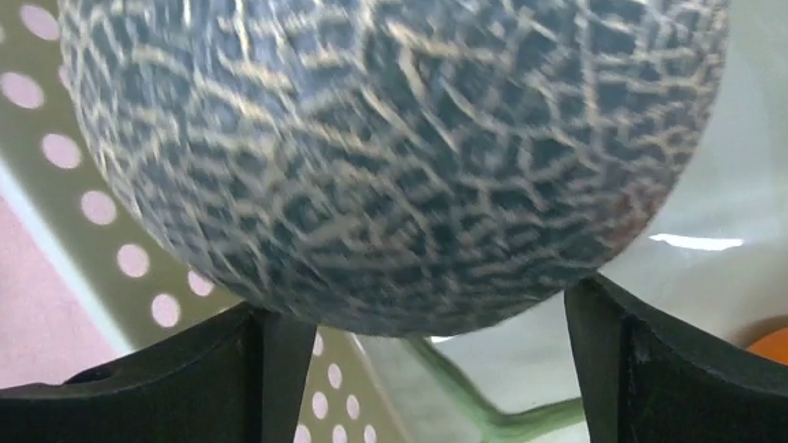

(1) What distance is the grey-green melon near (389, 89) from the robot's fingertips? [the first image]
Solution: 9.3 cm
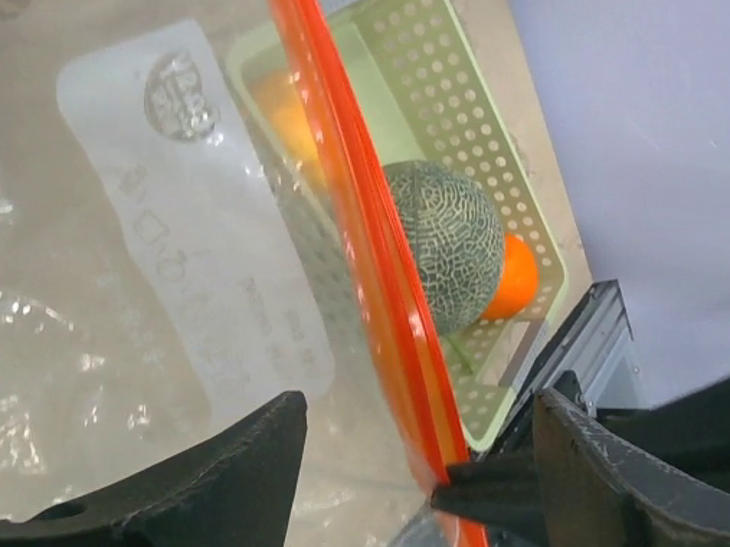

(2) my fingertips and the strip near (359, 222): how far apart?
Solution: 6.9 cm
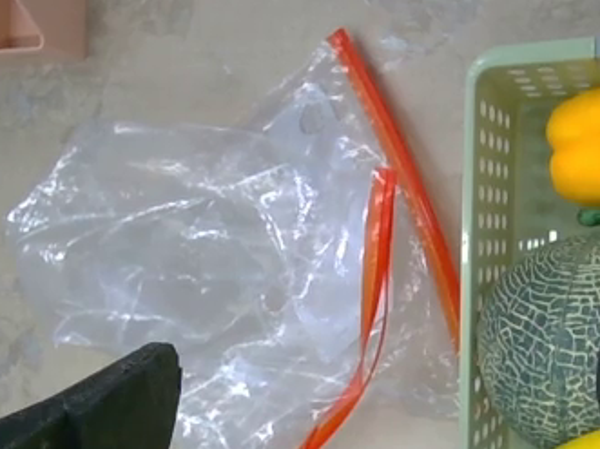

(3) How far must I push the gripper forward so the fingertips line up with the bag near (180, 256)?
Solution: 23.7 cm
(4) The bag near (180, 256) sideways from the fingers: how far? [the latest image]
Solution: Left 14.2 cm
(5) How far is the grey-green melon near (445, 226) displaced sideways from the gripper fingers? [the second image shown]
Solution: Right 0.7 cm
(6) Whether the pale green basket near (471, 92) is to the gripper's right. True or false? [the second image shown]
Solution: True
